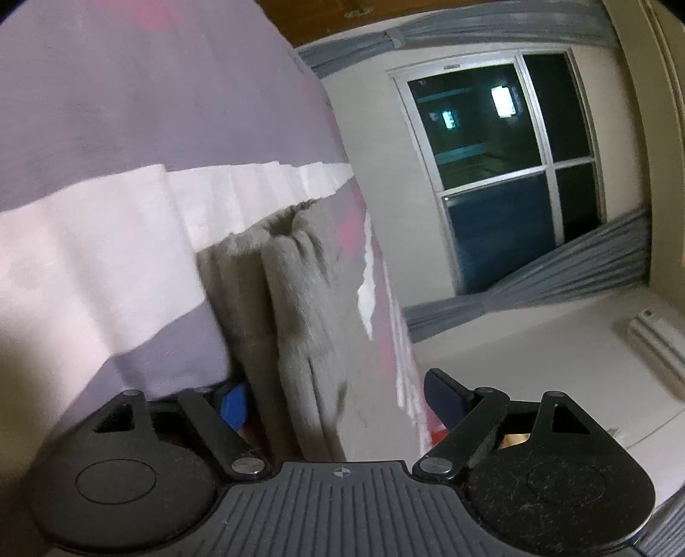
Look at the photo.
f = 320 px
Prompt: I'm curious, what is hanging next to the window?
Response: Grey curtains

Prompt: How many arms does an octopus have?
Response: Eight

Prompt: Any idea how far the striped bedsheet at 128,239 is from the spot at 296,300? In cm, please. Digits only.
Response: 6.7

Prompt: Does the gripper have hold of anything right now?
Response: Nothing clearly gripped; it's close to a grey cloth

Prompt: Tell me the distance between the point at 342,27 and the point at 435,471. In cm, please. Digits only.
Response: 197.6

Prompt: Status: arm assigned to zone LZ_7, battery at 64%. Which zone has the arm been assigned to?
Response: LZ_7

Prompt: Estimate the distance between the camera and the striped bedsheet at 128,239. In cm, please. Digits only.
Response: 8.9

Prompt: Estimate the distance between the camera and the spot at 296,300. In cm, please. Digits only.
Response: 12.3

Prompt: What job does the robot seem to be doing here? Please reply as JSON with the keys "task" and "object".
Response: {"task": "picking up or folding", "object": "grey cloth item"}

